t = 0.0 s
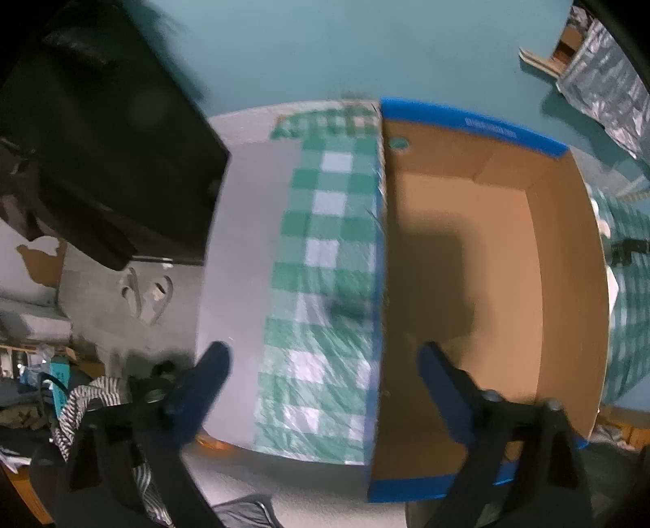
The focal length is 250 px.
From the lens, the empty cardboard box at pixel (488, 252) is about 23.1 cm away.
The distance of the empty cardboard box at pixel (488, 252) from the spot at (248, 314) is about 26.8 cm.
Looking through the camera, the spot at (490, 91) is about 46.3 cm away.
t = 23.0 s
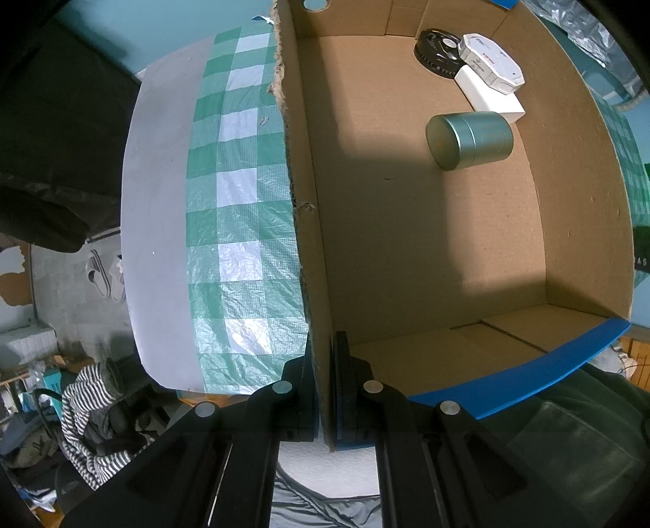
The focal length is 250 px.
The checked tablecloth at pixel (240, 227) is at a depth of 17.6 cm.
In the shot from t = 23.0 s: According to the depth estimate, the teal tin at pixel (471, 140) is 12.7 cm from the camera.
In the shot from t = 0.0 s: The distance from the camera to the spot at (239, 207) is 27.8 cm.
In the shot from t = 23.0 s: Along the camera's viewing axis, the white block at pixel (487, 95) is 13.6 cm out.
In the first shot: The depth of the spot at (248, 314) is 24.9 cm.
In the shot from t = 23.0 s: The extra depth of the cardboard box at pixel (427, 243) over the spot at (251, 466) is 12.7 cm.
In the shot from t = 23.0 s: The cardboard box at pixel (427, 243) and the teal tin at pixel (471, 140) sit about 8.3 cm from each other.
